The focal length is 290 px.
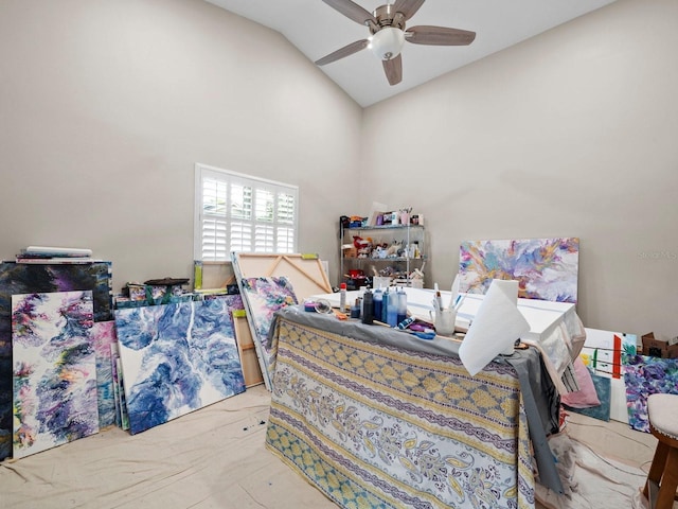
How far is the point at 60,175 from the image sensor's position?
245 centimetres

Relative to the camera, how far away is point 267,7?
11.4 ft

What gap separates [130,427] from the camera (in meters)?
2.15

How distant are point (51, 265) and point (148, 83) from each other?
6.38ft

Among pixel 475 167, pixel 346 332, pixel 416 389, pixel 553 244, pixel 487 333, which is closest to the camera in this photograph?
pixel 487 333

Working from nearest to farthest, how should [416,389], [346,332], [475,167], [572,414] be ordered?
1. [416,389]
2. [346,332]
3. [572,414]
4. [475,167]

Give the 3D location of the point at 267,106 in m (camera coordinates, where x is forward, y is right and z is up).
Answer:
(3.85, -0.95, 1.97)

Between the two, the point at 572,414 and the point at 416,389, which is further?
the point at 572,414

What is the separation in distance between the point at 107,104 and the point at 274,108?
189 cm

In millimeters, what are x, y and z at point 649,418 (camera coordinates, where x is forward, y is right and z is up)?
(1423, 1530, -805)

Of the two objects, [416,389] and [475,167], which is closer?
[416,389]

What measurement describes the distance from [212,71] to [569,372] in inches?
168

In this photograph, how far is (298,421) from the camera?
5.91 feet

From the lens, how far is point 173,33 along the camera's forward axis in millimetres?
3043

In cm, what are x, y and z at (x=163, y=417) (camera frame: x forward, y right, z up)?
(230, -140, -129)

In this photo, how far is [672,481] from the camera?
130 centimetres

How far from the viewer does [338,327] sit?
157 centimetres

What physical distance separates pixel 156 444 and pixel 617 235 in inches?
174

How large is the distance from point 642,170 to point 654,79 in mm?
861

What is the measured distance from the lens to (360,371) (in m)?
1.51

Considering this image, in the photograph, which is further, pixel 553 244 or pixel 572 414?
pixel 553 244

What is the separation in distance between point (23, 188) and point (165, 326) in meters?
1.54

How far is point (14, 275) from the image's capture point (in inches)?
80.9
